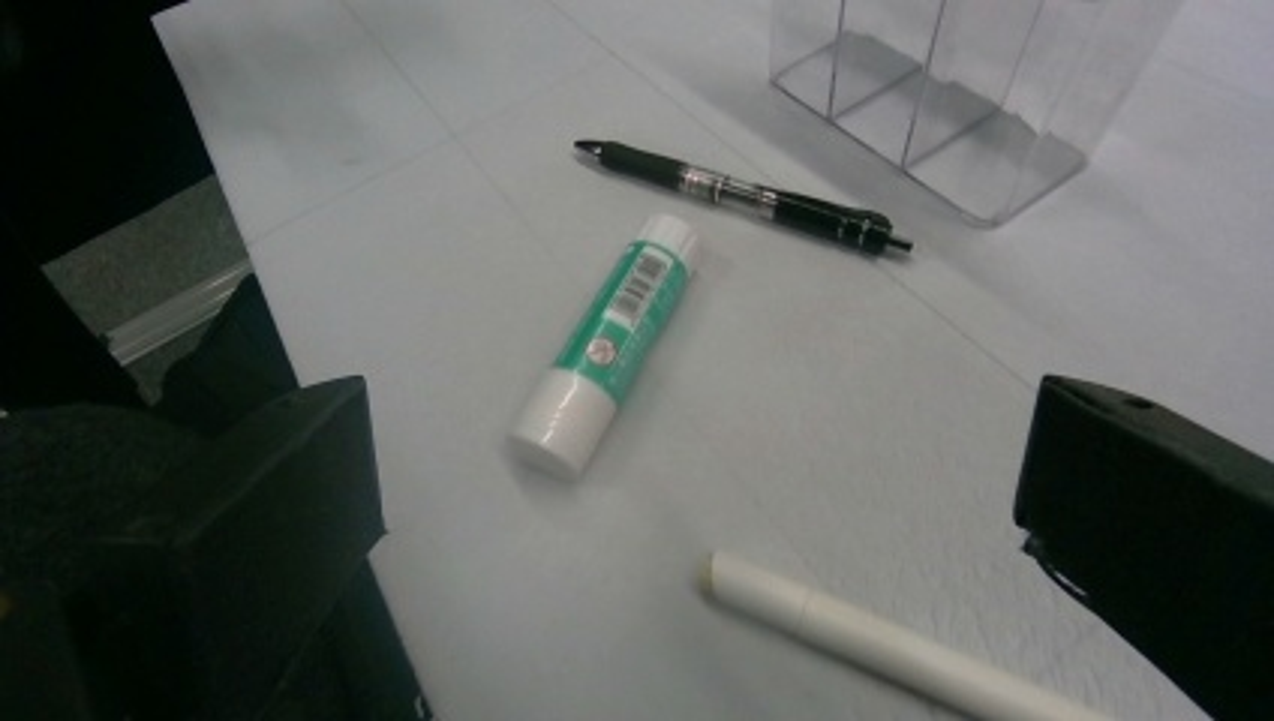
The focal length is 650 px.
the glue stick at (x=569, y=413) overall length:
98mm.
